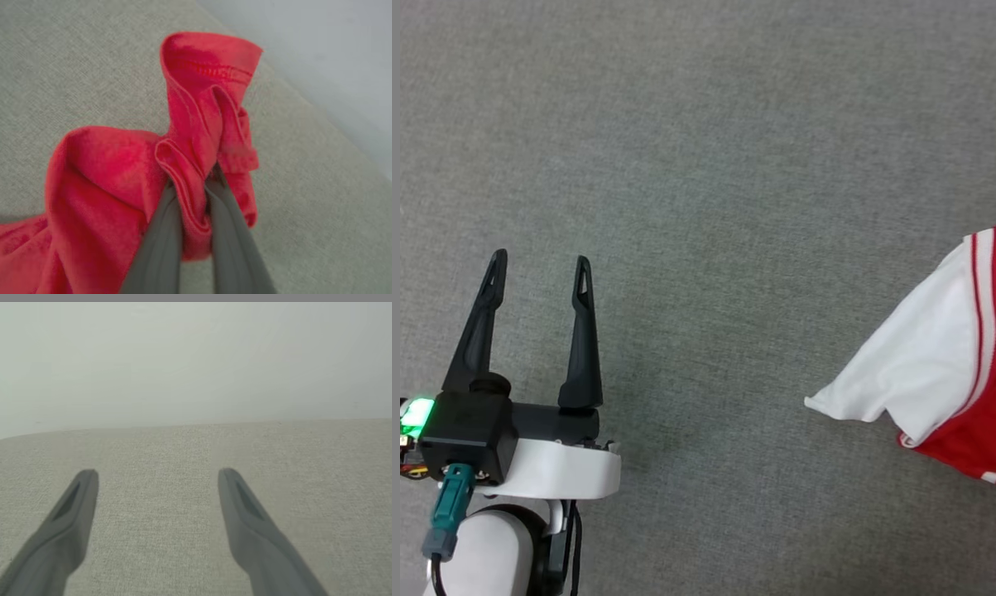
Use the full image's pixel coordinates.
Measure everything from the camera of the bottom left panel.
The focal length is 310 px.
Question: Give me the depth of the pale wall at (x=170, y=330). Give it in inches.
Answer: 21.3 inches

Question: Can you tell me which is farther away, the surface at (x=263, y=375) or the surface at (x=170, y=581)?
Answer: the surface at (x=263, y=375)

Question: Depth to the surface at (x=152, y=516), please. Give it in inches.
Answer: 10.1 inches

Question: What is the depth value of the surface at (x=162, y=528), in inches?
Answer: 9.5 inches

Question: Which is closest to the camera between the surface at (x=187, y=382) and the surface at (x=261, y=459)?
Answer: the surface at (x=261, y=459)

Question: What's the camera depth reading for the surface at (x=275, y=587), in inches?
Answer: 2.6 inches

